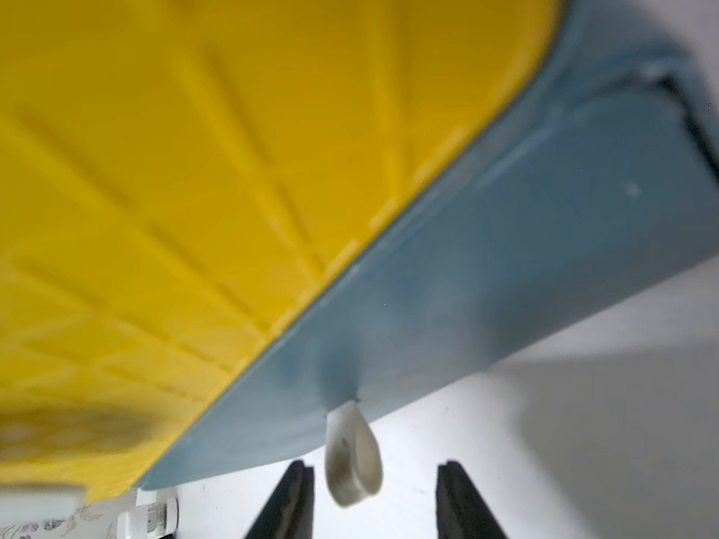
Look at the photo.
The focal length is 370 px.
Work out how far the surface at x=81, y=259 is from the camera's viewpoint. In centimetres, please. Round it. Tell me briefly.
The distance between the lens and the surface at x=81, y=259 is 4 centimetres.
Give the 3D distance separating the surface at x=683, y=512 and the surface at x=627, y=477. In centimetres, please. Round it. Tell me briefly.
The surface at x=683, y=512 and the surface at x=627, y=477 are 1 centimetre apart.
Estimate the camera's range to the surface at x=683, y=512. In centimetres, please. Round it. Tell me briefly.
From where the picture was taken, the surface at x=683, y=512 is about 7 centimetres away.
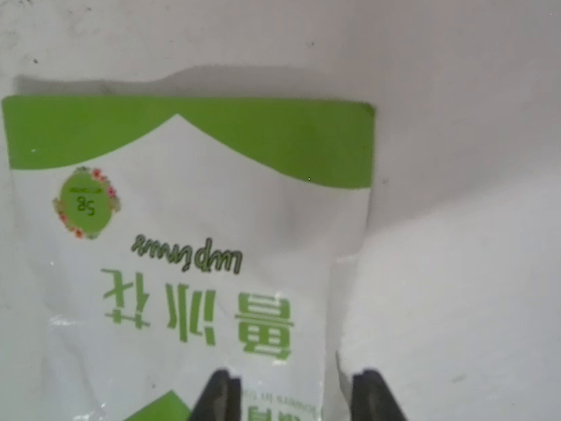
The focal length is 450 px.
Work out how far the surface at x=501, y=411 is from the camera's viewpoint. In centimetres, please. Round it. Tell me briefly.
The distance between the lens and the surface at x=501, y=411 is 13 centimetres.
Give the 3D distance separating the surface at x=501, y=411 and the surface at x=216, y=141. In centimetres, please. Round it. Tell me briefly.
The surface at x=501, y=411 and the surface at x=216, y=141 are 10 centimetres apart.
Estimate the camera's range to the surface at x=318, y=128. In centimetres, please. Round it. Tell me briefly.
From where the picture was taken, the surface at x=318, y=128 is about 11 centimetres away.
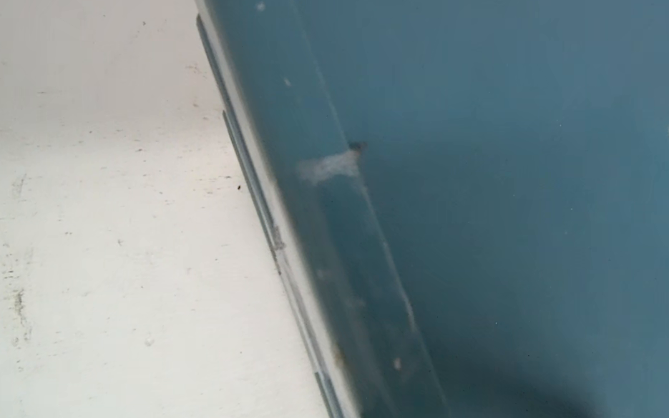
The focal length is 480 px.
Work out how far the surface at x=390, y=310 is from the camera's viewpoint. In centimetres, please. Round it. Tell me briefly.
The distance between the lens and the surface at x=390, y=310 is 8 centimetres.
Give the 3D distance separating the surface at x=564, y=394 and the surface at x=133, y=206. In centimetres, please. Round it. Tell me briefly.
The surface at x=564, y=394 and the surface at x=133, y=206 are 28 centimetres apart.
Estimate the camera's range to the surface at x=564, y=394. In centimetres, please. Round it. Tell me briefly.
From where the picture was taken, the surface at x=564, y=394 is about 9 centimetres away.
